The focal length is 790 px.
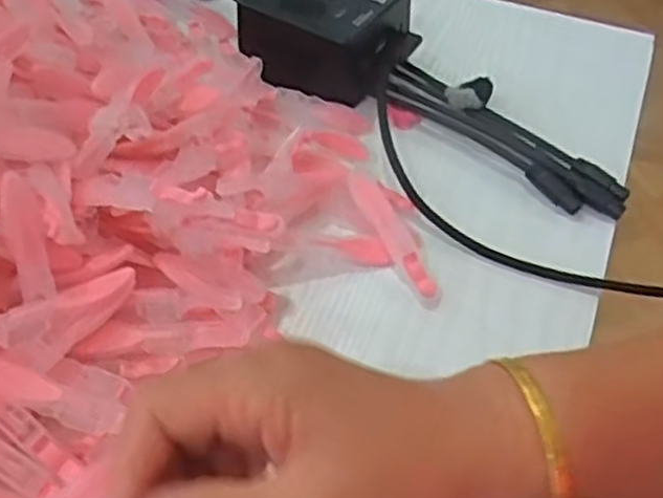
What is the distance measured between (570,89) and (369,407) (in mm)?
401

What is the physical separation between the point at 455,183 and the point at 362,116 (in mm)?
65

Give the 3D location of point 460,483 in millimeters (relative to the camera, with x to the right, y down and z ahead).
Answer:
(39, 70, 236)

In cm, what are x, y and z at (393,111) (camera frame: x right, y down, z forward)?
(3.5, -7.8, 45.1)

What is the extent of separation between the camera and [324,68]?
452mm

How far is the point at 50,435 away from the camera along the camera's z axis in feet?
0.98

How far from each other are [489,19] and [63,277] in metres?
0.36

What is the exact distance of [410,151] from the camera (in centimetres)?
44.7

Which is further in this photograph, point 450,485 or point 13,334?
point 13,334

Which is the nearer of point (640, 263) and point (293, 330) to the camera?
point (293, 330)

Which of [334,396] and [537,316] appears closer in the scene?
[334,396]

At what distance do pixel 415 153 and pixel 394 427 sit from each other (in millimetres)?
239

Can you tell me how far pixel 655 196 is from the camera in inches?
63.07

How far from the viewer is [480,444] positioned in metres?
0.24

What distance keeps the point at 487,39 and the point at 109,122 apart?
310 millimetres

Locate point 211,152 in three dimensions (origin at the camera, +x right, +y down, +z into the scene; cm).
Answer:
(-5.7, -4.5, 37.5)

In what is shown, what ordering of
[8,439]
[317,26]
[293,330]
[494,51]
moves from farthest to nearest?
[494,51]
[317,26]
[293,330]
[8,439]

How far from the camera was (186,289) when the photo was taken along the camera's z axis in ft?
1.13

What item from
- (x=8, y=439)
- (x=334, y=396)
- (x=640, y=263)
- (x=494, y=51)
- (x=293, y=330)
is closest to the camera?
(x=334, y=396)

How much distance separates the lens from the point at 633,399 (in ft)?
0.89

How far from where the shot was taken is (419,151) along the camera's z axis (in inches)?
17.56

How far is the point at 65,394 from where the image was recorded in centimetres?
29.9

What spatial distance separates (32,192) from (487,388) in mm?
189
